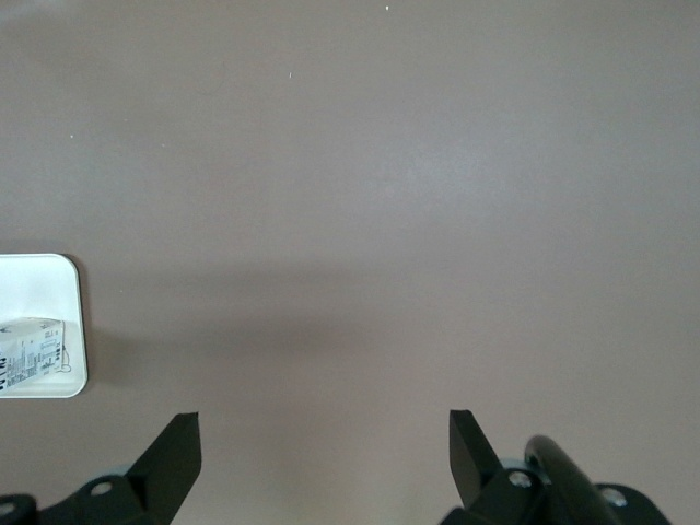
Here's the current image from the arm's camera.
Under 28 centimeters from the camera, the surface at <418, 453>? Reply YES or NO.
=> NO
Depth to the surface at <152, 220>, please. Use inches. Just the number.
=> 23.8
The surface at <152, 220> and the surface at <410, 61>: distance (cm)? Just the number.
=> 42.2
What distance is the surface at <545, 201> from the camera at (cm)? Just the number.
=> 57.7
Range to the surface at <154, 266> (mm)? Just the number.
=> 613
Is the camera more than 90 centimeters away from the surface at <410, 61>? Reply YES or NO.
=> NO
